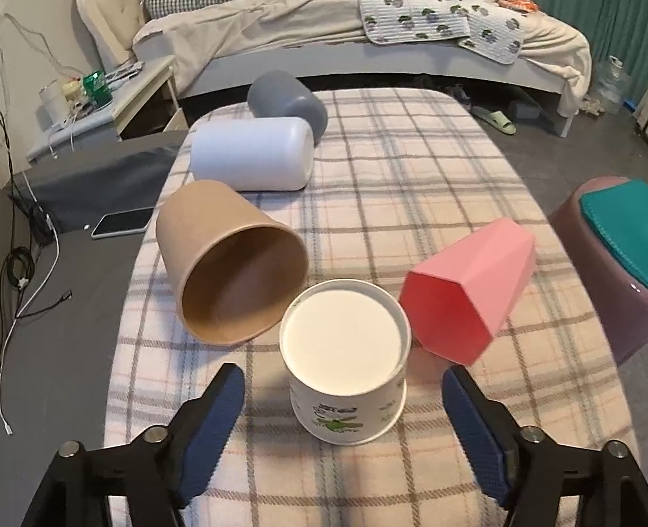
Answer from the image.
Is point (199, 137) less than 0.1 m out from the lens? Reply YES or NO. NO
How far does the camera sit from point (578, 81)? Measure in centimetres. around 94.9 cm
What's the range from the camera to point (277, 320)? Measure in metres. around 0.221 m
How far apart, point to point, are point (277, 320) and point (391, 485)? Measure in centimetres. around 13.1 cm
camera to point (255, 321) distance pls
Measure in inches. around 8.7 in
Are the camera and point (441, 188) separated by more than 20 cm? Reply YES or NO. YES
